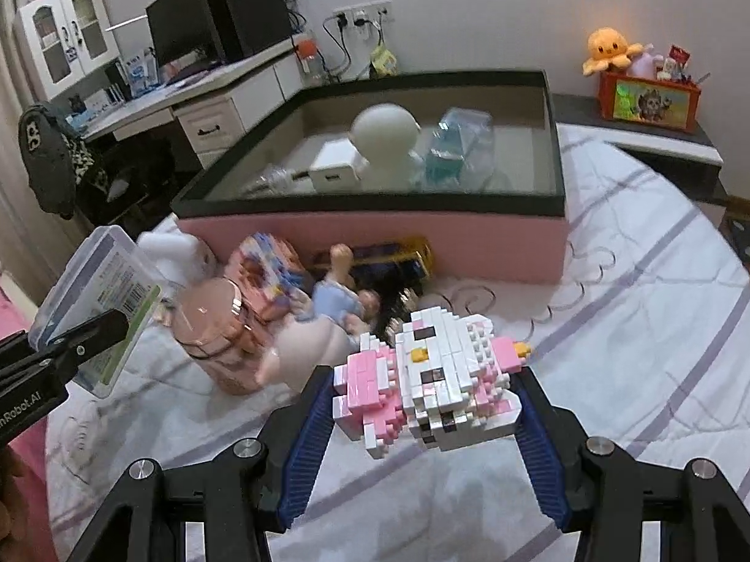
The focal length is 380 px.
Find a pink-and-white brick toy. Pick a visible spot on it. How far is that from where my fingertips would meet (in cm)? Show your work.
Where the fingertips would meet: at (423, 385), depth ≈ 12.9 cm
Pink-and-white brick toy: at (443, 379), depth ≈ 9.7 cm
Ahead = object depth − fingertip depth = 9.7 − 12.9 = -3.2 cm
Right of the fingertips ≈ 0.5 cm
Down from the fingertips ≈ -1.1 cm
Total distance = √(ahead² + right² + down²) = √((-3.2)² + 0.5² + (-1.1)²) = 3.4 cm
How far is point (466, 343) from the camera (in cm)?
10.3
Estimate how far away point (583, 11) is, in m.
0.940
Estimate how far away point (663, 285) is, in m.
0.192
